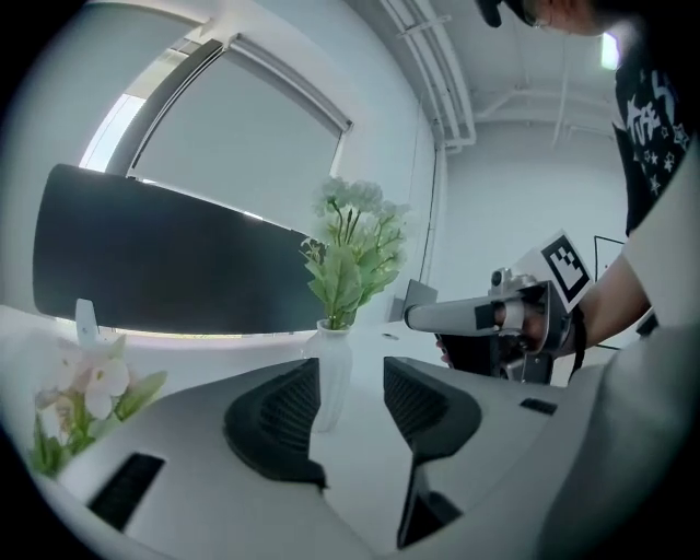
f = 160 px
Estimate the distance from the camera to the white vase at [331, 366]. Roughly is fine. 6 inches.
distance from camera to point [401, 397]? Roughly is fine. 3 inches.
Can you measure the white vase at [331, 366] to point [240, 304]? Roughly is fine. 9 inches.
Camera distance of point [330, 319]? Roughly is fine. 7 inches.
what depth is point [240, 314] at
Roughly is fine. 11 inches.
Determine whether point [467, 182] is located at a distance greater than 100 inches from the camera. No.
